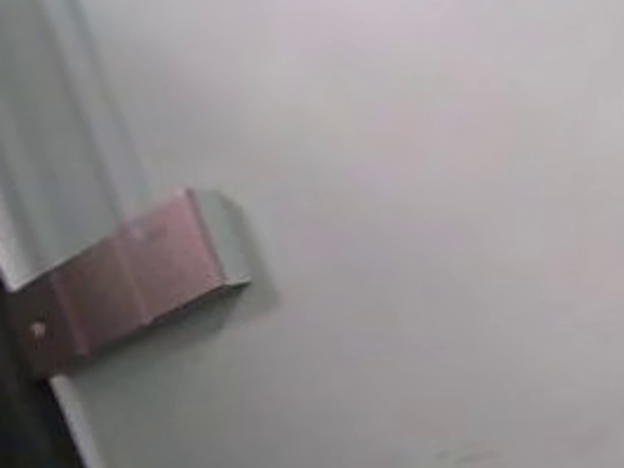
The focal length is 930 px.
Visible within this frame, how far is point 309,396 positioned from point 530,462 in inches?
7.93

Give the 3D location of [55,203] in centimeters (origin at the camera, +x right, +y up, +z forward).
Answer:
(-24.1, 2.6, 91.6)

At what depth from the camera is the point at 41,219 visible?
92.9cm

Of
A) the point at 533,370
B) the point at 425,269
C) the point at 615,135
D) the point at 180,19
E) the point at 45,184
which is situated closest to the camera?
the point at 615,135

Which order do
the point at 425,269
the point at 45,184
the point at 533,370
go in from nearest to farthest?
1. the point at 533,370
2. the point at 425,269
3. the point at 45,184

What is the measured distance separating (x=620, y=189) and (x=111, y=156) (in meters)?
0.462

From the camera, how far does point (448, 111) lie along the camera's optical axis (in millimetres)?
699

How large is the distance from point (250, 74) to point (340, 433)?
0.306 meters

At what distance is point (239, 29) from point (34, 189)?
275 mm

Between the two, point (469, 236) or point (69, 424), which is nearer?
point (469, 236)

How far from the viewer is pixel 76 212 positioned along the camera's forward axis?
904 mm

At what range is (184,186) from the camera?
83.4 cm

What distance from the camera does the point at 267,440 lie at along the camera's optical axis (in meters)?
0.813

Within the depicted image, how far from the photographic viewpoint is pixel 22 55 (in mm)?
919

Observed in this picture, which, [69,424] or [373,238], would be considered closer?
[373,238]

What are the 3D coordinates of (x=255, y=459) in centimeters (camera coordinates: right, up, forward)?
(-5.1, -20.3, 82.3)

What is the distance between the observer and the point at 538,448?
0.675 metres

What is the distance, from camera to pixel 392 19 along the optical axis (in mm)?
719

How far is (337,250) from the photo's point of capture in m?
0.760

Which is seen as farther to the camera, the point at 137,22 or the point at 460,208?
the point at 137,22

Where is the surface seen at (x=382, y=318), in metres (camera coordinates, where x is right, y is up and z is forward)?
(0.057, -0.068, 0.741)

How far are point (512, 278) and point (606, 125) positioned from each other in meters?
0.128

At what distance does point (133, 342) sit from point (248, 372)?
0.437 feet
